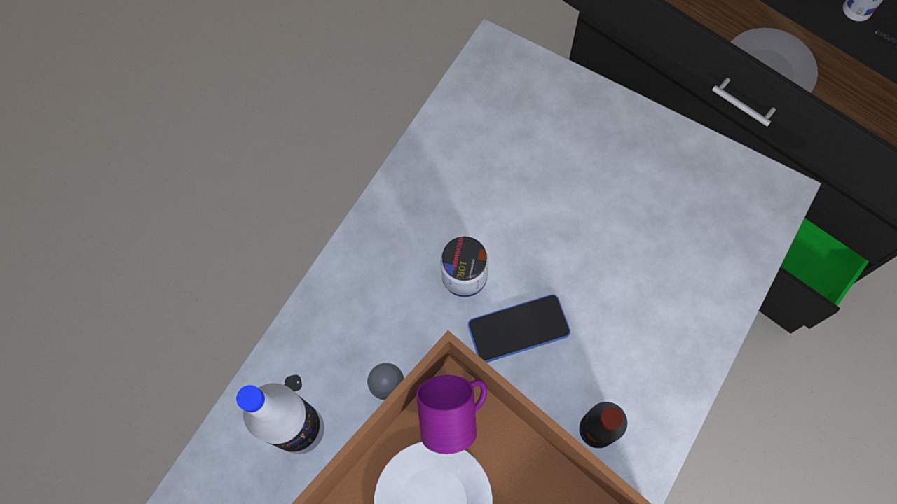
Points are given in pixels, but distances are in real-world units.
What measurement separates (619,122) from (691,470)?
0.982 metres

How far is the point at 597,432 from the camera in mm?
1103

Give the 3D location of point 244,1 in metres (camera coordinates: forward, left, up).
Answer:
(2.420, 0.629, 0.776)

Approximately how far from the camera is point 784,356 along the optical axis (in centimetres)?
201.0

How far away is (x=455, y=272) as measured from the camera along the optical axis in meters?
1.189

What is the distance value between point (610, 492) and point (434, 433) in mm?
272

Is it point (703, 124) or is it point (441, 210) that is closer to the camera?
point (441, 210)

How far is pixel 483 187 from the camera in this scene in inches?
52.83

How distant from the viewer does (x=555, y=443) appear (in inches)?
45.46

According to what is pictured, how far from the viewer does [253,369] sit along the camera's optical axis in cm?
124.4

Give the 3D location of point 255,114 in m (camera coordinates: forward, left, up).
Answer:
(2.284, 0.563, 0.401)

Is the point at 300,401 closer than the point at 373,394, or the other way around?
the point at 300,401

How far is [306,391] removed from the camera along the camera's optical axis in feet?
4.037

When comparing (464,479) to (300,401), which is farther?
(464,479)

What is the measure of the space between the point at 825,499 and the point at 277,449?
1392mm

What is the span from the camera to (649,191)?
133.2 cm

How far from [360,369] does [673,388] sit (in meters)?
0.490
